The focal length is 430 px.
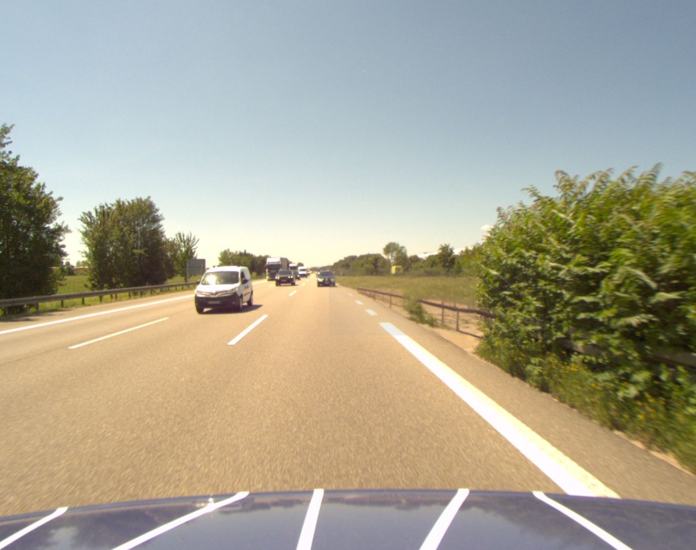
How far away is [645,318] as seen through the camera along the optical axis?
4067 millimetres

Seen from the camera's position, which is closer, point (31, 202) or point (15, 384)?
point (15, 384)

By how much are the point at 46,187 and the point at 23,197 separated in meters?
2.42

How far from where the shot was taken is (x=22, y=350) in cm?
936

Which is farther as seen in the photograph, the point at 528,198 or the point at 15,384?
the point at 15,384

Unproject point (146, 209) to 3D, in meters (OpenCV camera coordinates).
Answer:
(-20.18, -6.43, 41.00)

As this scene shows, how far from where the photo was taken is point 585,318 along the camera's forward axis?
479cm

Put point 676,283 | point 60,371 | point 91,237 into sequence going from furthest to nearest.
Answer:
point 91,237 → point 60,371 → point 676,283

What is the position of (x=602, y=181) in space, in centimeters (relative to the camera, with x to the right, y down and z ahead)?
(327, -122, 583)

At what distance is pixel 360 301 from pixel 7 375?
14.9m

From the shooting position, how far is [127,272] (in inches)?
1477

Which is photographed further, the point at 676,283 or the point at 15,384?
the point at 15,384

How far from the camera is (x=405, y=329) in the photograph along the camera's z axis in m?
11.2

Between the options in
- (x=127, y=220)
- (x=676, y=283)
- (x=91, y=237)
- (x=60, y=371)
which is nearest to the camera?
(x=676, y=283)

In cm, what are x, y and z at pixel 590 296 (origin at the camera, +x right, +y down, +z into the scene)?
(260, 23, 484)

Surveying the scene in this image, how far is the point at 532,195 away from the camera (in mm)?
6101

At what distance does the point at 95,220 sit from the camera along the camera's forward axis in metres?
35.4

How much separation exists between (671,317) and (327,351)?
19.3ft

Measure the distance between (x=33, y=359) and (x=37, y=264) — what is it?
1990cm

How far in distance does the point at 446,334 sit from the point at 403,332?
1.02 meters

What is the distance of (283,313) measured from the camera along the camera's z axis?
1625cm

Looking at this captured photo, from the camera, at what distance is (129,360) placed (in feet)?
26.4

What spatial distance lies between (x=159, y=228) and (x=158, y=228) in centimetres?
21
